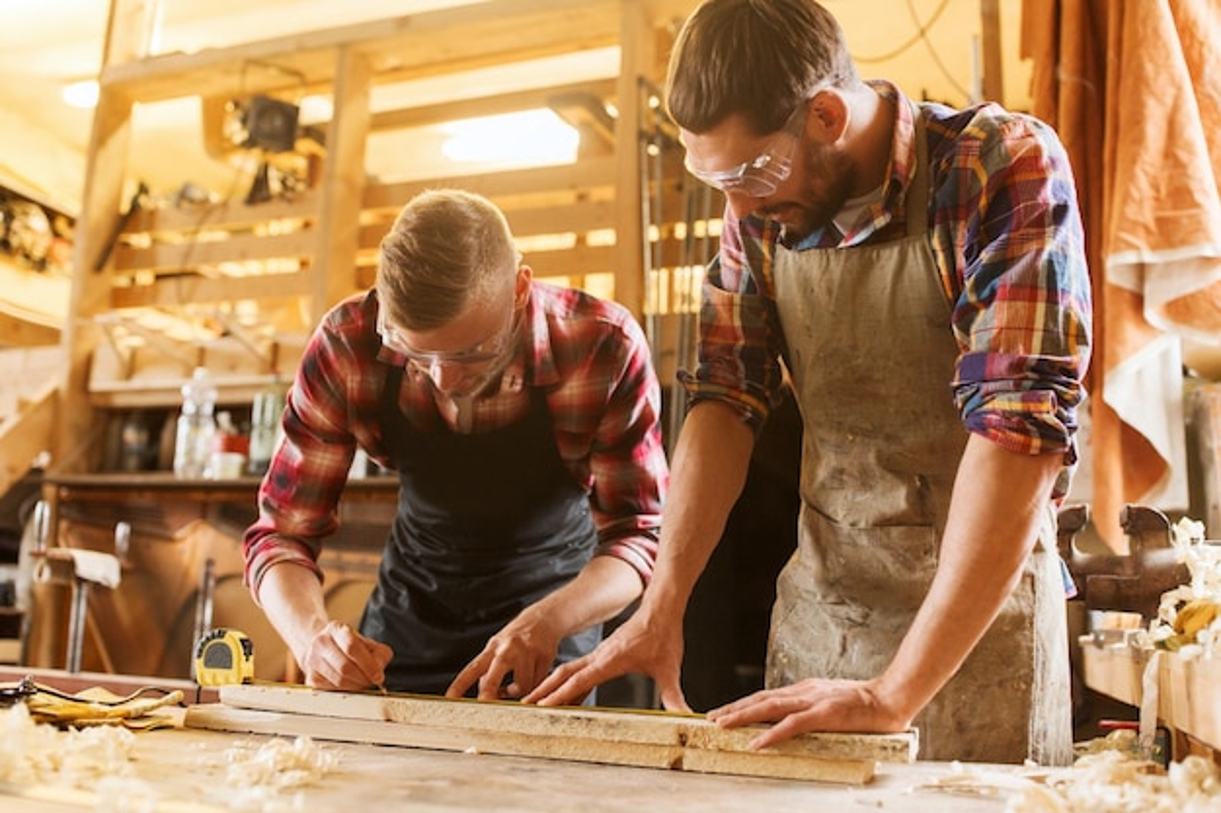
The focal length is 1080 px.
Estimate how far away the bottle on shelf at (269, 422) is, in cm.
411.3
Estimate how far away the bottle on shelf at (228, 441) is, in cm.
406.6
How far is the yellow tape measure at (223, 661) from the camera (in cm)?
167.8
